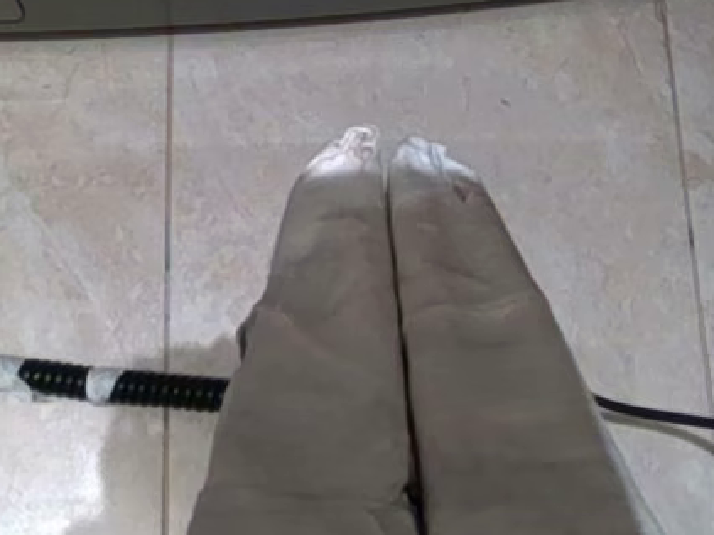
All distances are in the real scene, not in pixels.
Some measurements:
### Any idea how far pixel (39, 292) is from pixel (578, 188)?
34.5 centimeters

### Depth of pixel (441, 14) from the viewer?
73.4 centimeters

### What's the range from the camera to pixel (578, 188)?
71.2 centimeters

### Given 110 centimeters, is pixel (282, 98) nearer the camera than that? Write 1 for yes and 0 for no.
1

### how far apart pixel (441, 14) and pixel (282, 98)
12.1 centimeters

